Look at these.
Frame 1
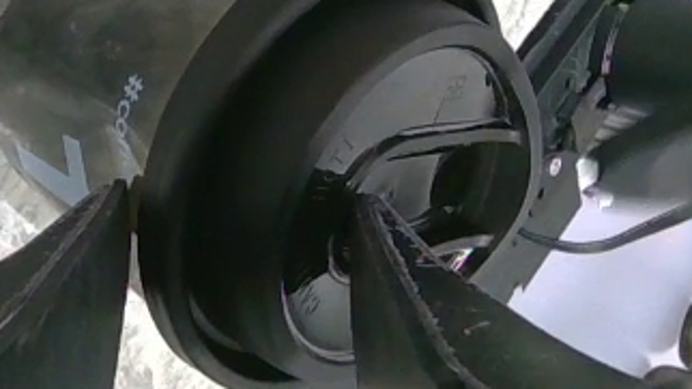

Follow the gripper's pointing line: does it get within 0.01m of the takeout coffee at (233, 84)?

Nope

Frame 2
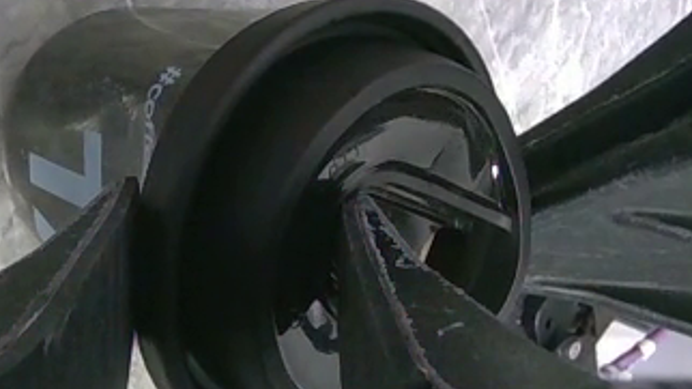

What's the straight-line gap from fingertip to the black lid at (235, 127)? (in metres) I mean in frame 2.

0.021m

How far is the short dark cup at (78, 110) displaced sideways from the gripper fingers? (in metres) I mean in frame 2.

0.036m to the left

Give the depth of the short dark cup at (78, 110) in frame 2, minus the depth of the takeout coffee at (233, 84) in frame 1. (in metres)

0.049m

